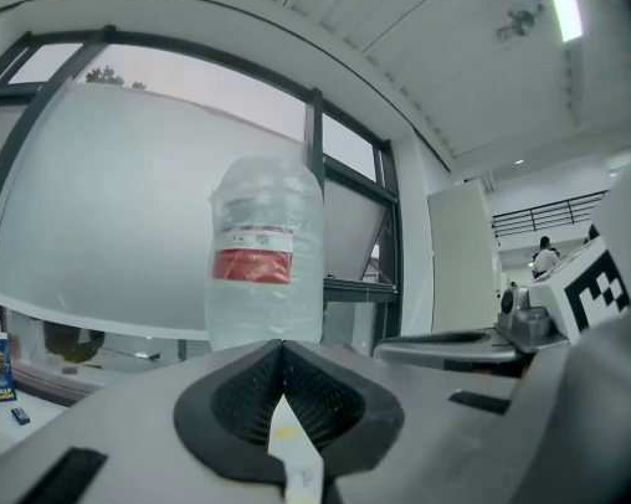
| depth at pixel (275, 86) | 101.4 cm |
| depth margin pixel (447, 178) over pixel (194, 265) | 126.6 cm |
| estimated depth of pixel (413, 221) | 155.9 cm |
